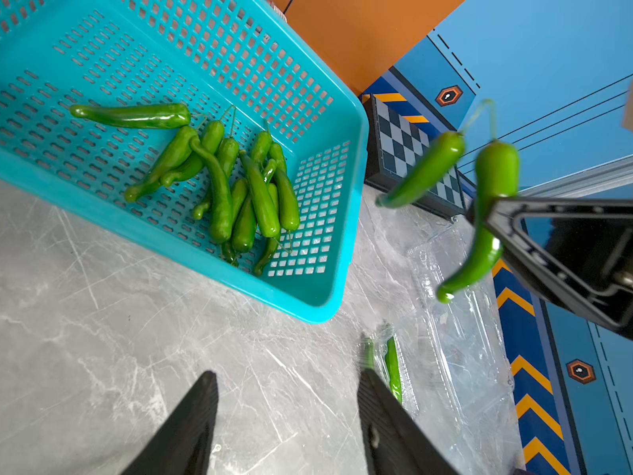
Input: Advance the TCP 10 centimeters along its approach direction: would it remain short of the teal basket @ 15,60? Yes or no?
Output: yes
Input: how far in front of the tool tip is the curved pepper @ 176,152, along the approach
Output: That'd be 20.6 centimeters.
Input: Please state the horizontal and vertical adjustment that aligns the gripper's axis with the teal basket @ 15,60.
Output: The gripper should go 23.1 centimeters left and 10.9 centimeters up.
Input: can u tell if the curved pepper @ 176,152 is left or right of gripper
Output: Left, that's it.
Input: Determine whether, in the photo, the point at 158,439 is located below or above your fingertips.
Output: In the photo, the point at 158,439 is below the fingertips.
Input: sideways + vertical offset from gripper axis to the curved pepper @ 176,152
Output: You'd move 11.3 centimeters left and 3.6 centimeters up.
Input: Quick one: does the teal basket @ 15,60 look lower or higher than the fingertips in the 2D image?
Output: In the 2D image, the teal basket @ 15,60 appears higher than the fingertips.
